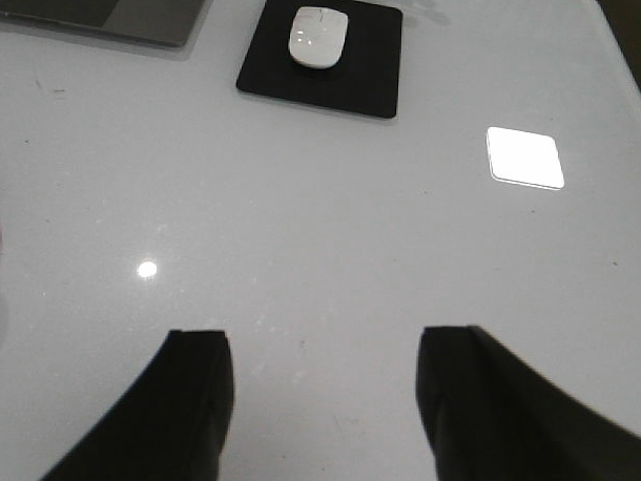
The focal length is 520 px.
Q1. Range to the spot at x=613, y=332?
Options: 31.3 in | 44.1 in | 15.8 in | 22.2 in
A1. 15.8 in

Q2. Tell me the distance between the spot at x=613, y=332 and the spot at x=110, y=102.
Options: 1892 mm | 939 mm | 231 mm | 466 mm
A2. 466 mm

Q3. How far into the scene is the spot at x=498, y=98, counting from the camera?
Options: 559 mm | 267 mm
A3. 559 mm

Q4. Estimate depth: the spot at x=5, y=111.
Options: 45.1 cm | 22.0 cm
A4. 45.1 cm

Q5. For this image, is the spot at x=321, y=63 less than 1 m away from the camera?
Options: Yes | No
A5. Yes

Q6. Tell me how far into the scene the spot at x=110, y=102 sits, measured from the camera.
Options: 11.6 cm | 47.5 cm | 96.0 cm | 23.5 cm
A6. 47.5 cm

